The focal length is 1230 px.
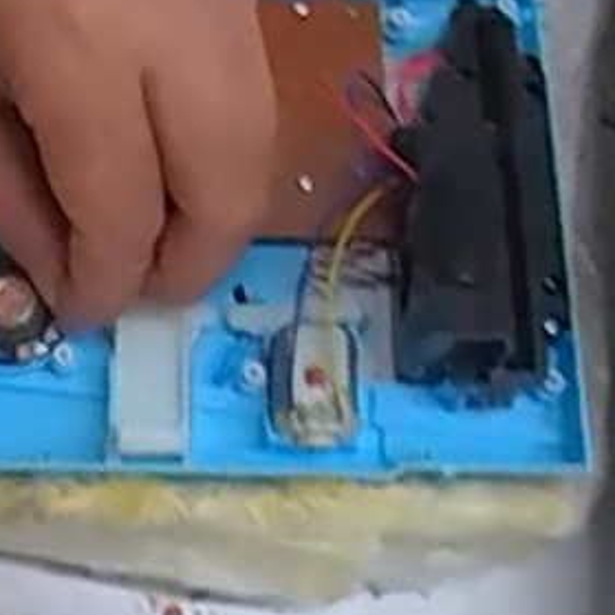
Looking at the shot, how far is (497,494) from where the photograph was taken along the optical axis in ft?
0.97

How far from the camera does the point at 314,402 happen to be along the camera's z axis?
282 millimetres

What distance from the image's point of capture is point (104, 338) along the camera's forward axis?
293 millimetres

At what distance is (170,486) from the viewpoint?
0.917 ft

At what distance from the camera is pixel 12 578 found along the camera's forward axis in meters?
0.31

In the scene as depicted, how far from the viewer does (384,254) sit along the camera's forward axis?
31.2cm

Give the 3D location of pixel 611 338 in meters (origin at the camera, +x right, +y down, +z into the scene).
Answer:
(0.073, 0.007, 0.312)

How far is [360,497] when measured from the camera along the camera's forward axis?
287 mm

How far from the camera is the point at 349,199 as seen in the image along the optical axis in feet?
1.01

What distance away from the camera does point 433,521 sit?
29.1cm

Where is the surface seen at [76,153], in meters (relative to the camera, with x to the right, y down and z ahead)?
(-0.046, -0.031, 0.243)

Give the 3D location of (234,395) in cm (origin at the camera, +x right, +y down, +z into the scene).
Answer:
(-1.8, 2.1, 29.7)
